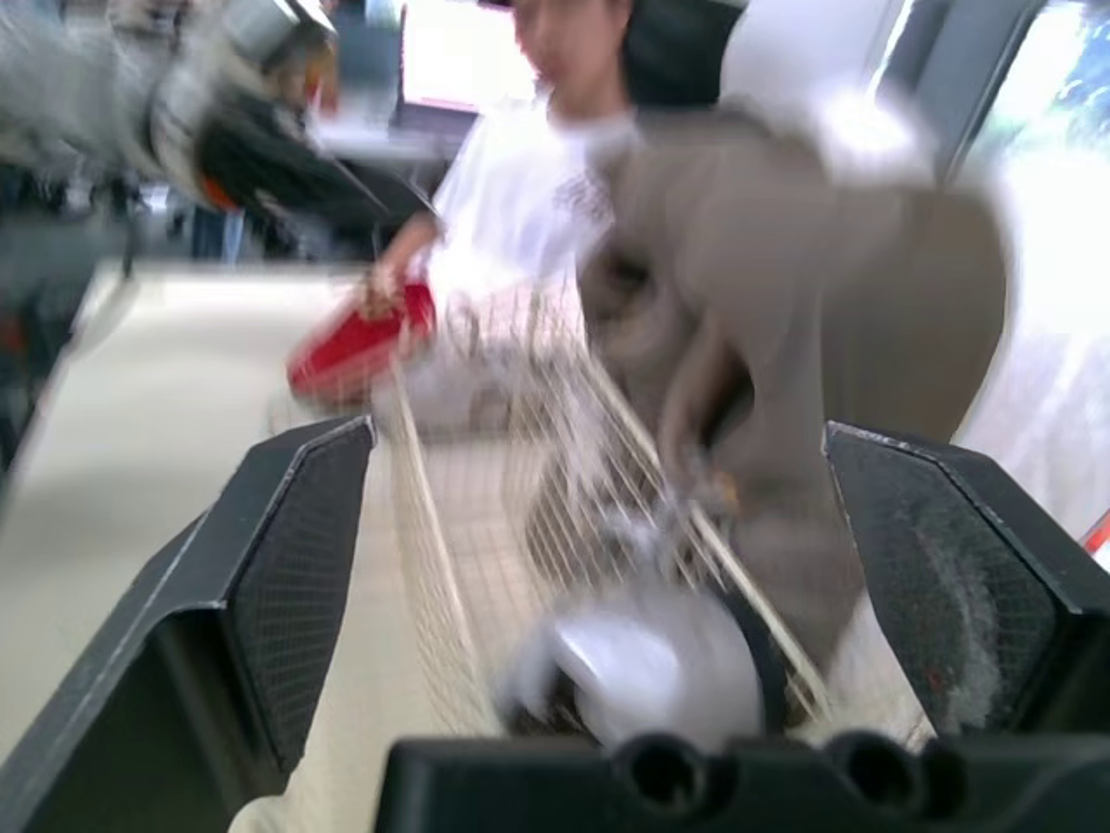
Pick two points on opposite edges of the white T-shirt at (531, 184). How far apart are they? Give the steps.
True size: about 23.0 cm
Opposite edges: (514, 281), (546, 103)
Size in pixels = sqrt((546 - 514)^2 + (281 - 103)^2) = 181 px
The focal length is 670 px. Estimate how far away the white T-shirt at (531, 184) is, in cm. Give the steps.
Depth = focal length * true size / size in pixels = 670 * 23.0 / 181 = 85.1 cm
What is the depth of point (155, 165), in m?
0.34
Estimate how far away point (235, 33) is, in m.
0.31
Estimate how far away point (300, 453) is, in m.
0.08
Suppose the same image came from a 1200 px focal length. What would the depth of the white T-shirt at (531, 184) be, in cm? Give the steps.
Depth = focal length * true size / size in pixels = 1200 * 23.0 / 181 = 152.5 cm
